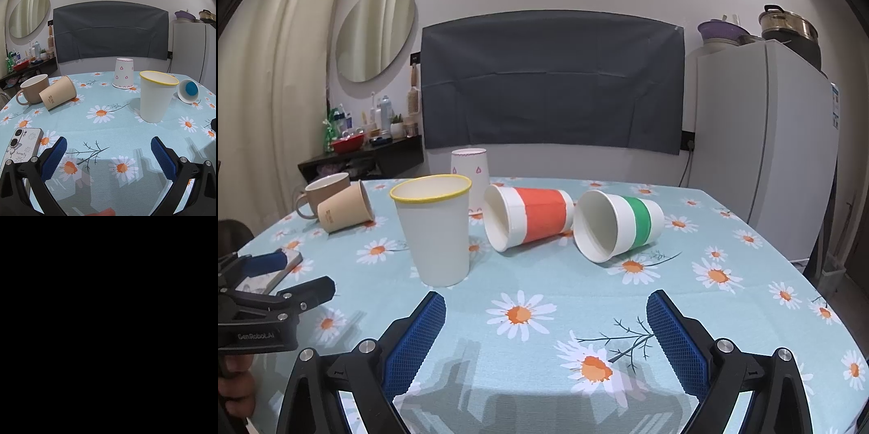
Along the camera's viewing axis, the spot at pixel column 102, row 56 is 35.2 inches out.
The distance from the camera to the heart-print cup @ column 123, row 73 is 11.9 inches.
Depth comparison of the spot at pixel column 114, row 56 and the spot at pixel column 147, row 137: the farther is the spot at pixel column 114, row 56.
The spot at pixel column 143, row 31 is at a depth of 29.7 inches.
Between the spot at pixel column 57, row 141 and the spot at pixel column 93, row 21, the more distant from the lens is the spot at pixel column 93, row 21.
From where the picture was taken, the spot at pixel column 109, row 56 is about 35.3 inches away.
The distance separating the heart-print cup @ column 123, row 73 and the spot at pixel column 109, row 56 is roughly 27.8 inches.
